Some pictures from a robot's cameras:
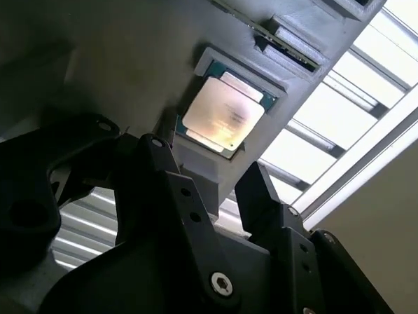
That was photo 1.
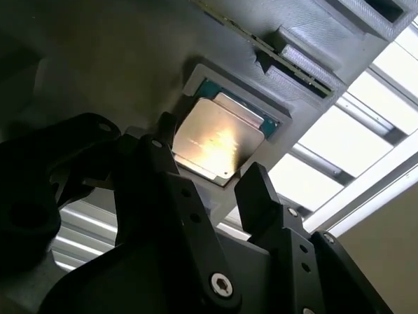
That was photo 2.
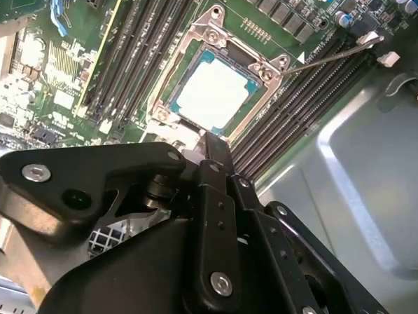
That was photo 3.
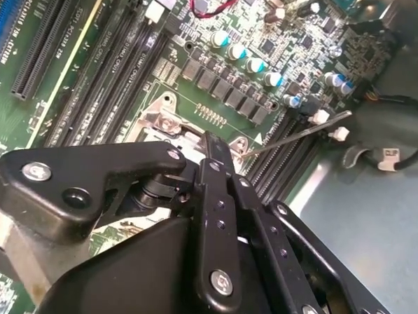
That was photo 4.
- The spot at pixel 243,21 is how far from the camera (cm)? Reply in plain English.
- It's 15.9 cm away.
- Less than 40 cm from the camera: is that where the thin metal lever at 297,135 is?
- Yep.
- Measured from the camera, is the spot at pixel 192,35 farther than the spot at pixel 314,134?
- Nope.
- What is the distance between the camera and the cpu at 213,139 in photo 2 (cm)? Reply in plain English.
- 14.9 cm, roughly.
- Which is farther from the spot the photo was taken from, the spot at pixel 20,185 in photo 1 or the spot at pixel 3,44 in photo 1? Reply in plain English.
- The spot at pixel 3,44 in photo 1 is further away.
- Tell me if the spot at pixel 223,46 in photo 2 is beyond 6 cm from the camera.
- Yep.
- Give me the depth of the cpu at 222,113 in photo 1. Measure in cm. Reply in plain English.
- About 17.4 cm.
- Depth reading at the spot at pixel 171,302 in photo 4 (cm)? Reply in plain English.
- 6.1 cm, roughly.
